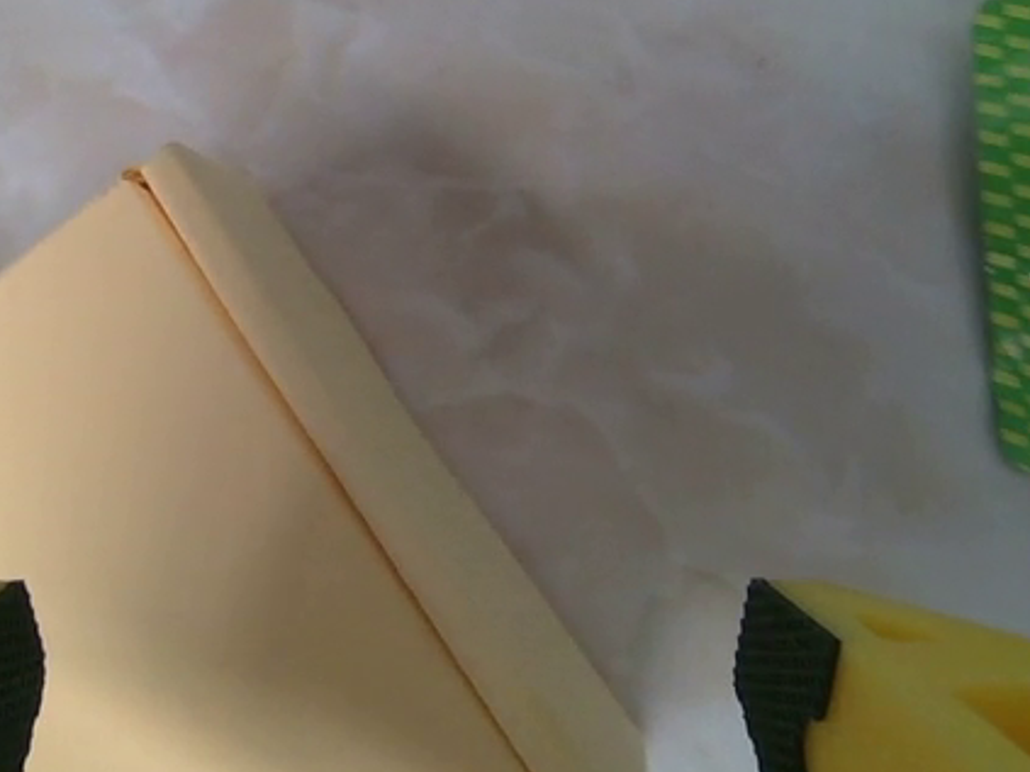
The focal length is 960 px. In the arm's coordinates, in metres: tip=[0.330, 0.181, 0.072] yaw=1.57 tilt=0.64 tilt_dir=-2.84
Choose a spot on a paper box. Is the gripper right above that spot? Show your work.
Paper box: at (154, 429)
Where the gripper would land: (423, 597)
Error right in the picture ≈ -0.033 m
Error up in the picture ≈ 0.019 m
Picture right, in the arm's axes = (cos(yaw), sin(yaw)) = (cos(1.57), sin(1.57)) = (0.001, 1.000)
Picture up, in the arm's axes = (-sin(yaw), cos(yaw)) = (-1.000, 0.001)
Move = error right * picture right + error up * picture up = -0.033 * (0.001, 1.000) + 0.019 * (-1.000, 0.001) = (-0.019, -0.033) m
Goal = tip + move = (0.330, 0.181) + (-0.019, -0.033) = (0.311, 0.148) m
Length of the move = sqrt((-0.019)^2 + (-0.033)^2) = 0.038 m
Lined up (within 0.02 m)? 0.038 >= 0.02, so no
